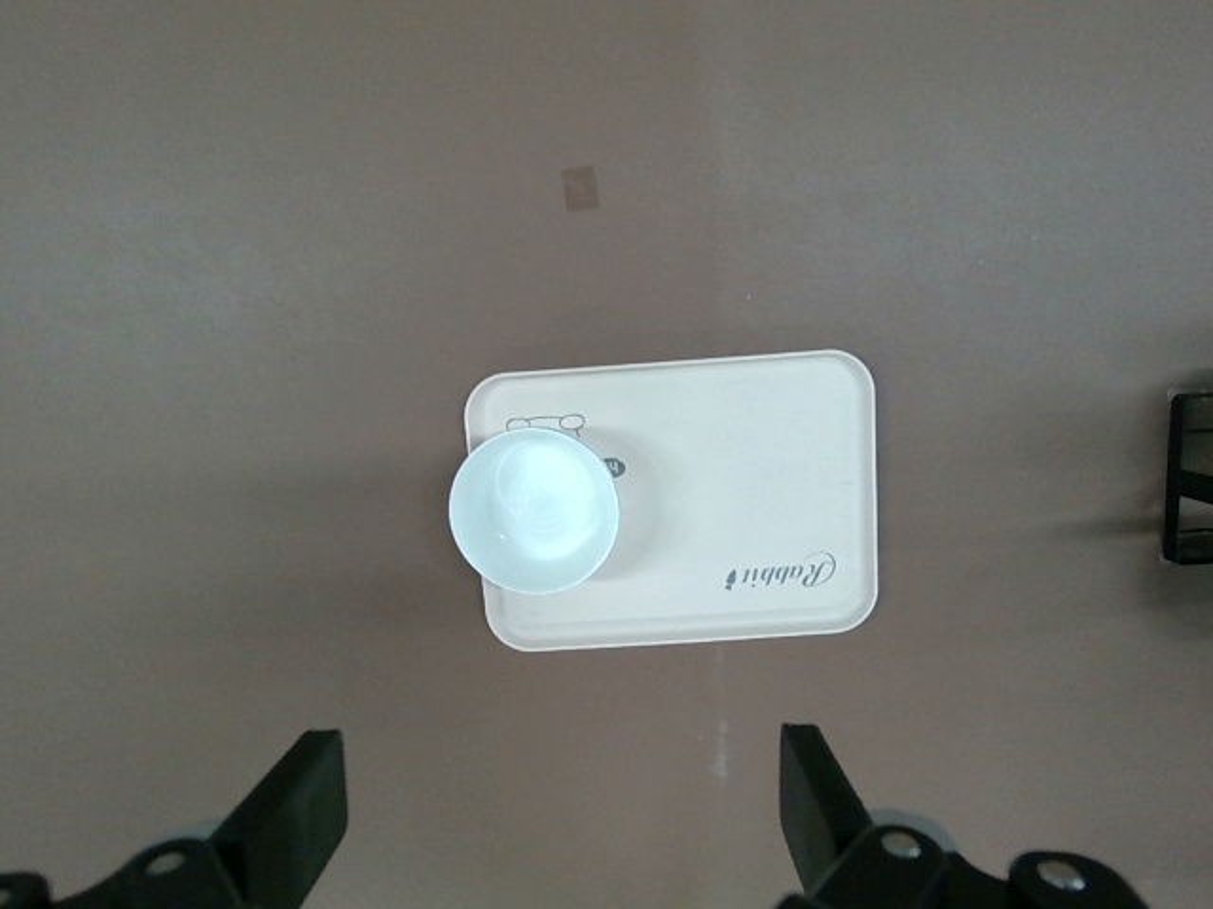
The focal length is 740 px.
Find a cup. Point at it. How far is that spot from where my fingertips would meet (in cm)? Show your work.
Where the fingertips would meet: pixel (566, 740), depth ~ 16.4 cm
Cup: pixel (533, 493), depth ~ 55.2 cm
Ahead = object depth - fingertip depth = 55.2 - 16.4 = 38.8 cm
Right of the fingertips ~ -4.9 cm
Down from the fingertips ~ -3.9 cm
Straight-line distance = sqrt(ahead**2 + right**2 + down**2) = sqrt(38.8**2 + (-4.9)**2 + (-3.9)**2) = 39.3 cm
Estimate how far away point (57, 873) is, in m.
0.633
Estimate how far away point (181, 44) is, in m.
0.520
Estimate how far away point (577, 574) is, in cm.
53.0
